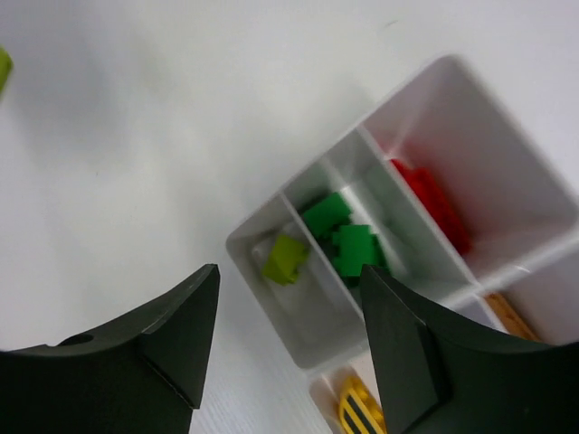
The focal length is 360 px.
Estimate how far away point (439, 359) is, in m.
0.072
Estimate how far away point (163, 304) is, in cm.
9.9
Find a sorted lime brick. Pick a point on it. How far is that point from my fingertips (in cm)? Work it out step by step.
Where the fingertips would meet: at (289, 273), depth ≈ 14.9 cm
Sorted lime brick: at (288, 258), depth ≈ 25.2 cm
Ahead = object depth - fingertip depth = 25.2 - 14.9 = 10.3 cm
Right of the fingertips ≈ -0.3 cm
Down from the fingertips ≈ 0.4 cm
Total distance = √(ahead² + right² + down²) = √(10.3² + (-0.3)² + 0.4²) = 10.3 cm
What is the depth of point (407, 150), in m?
0.250
